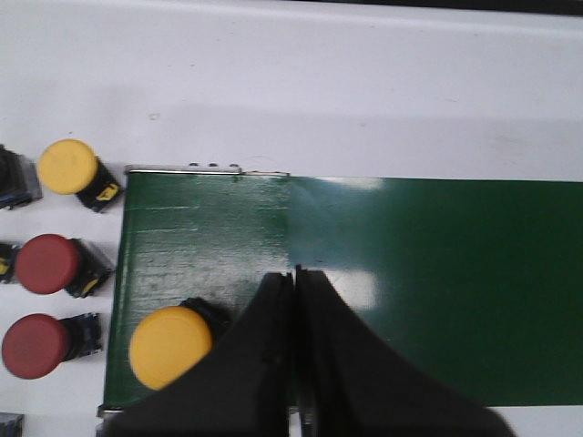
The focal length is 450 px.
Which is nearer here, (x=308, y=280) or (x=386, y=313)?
(x=308, y=280)

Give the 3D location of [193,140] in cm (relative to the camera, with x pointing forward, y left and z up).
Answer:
(38.1, 8.4, 4.9)

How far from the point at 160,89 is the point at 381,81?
194 millimetres

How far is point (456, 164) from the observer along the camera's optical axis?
38.7 centimetres

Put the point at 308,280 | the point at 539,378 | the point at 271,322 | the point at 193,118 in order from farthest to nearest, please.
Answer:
1. the point at 193,118
2. the point at 539,378
3. the point at 308,280
4. the point at 271,322

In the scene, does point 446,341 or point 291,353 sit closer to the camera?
point 291,353

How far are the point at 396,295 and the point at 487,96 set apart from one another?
0.707 feet

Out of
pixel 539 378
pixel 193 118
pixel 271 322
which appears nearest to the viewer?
pixel 271 322

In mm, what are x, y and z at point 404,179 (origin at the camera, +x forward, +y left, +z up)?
(309, -78, 13)

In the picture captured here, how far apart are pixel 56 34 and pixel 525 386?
1.495 feet

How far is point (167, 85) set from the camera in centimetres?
39.0

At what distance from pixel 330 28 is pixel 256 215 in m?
0.206

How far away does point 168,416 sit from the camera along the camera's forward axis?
58 mm

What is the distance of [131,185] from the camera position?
0.303 meters

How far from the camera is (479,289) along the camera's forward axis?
29.9 cm

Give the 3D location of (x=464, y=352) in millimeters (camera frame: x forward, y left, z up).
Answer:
(291, -111, -100)

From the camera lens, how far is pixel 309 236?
0.301 m

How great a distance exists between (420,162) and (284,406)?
33.5cm

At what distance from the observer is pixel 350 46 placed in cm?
40.6

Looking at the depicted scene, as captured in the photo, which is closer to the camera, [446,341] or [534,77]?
[446,341]

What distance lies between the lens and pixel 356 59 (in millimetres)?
403

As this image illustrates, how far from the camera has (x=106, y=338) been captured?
0.346m

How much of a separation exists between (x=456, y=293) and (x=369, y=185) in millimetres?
92
